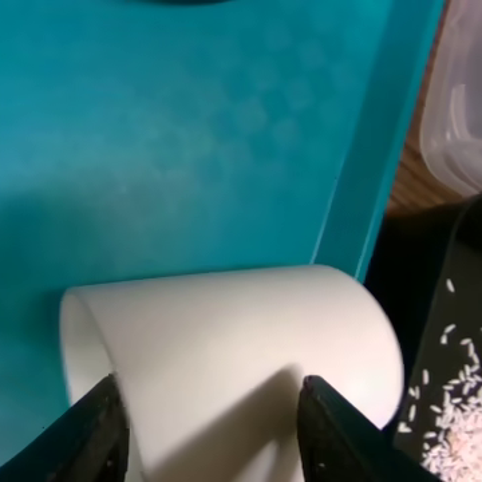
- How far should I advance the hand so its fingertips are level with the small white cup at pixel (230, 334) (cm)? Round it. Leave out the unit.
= 1
